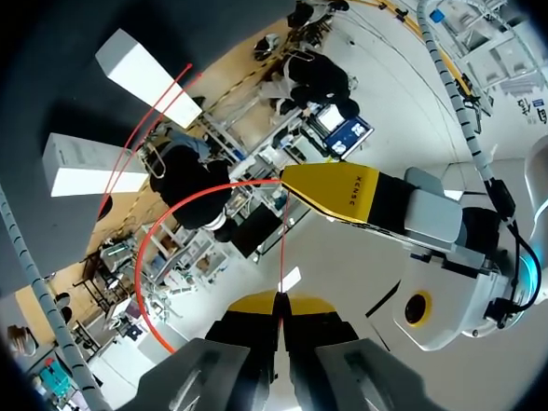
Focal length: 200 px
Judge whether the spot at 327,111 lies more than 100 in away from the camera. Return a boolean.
False
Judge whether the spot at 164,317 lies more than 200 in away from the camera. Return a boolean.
False
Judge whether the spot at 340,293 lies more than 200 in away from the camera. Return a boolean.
False
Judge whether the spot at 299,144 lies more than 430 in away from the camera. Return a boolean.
False
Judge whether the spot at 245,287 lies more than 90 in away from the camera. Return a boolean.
True
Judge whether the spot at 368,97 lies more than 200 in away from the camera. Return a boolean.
False
